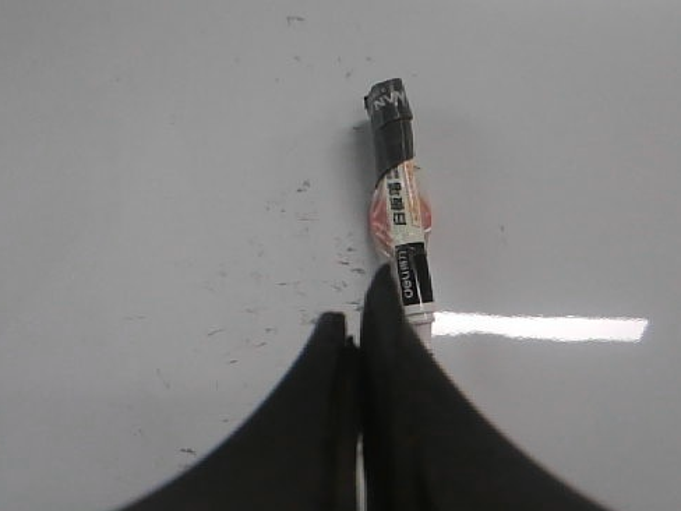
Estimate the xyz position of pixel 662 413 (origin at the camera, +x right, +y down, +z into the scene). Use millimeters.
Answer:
(151, 74, 324)

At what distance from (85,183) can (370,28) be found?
167 mm

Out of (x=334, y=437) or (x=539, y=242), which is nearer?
(x=334, y=437)

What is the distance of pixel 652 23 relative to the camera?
35.3 centimetres

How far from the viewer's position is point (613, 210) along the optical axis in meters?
0.339

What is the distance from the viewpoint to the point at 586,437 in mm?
324

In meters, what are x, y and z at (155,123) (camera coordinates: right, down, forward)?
(-0.095, -0.068, 0.352)

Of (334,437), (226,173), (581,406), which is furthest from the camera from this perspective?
(226,173)

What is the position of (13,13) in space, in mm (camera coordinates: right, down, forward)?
(-173, -128, 363)

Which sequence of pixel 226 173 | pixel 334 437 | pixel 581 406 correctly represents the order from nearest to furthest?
pixel 334 437 < pixel 581 406 < pixel 226 173

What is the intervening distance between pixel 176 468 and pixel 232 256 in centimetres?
10.0

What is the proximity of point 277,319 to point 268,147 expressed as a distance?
8.7 cm

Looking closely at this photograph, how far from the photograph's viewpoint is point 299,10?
0.360m

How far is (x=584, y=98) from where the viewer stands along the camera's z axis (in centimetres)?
34.9

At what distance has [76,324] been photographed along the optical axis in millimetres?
339

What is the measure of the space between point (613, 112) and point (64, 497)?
324 millimetres

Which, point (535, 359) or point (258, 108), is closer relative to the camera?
point (535, 359)

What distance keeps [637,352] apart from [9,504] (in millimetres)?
299

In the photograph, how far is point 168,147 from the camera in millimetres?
350

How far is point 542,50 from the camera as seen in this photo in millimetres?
353

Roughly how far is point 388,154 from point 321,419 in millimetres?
242

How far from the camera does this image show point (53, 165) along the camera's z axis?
1.149 feet
